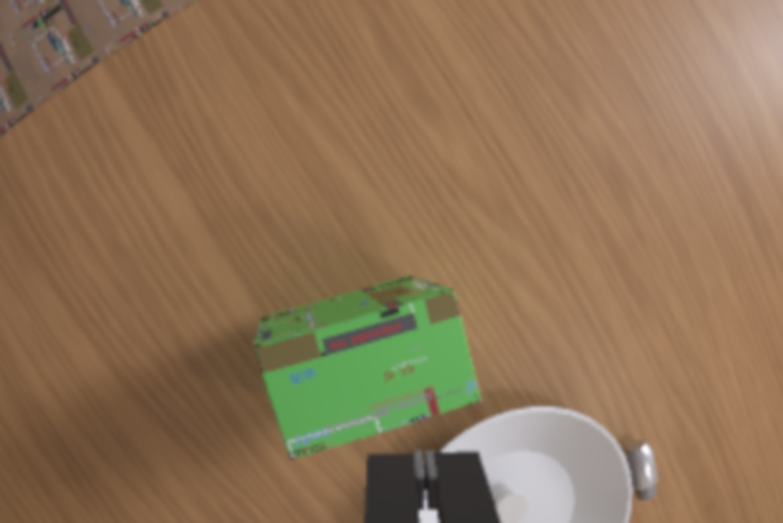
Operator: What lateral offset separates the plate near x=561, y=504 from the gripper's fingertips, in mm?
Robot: right 114 millimeters
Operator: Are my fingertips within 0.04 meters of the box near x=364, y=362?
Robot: no
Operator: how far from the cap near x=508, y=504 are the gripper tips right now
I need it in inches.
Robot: 8.8 inches
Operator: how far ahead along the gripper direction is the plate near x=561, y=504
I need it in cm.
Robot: 19.5 centimeters
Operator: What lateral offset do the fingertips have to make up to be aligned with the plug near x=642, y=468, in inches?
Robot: right 6.7 inches
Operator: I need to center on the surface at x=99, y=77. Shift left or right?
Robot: left
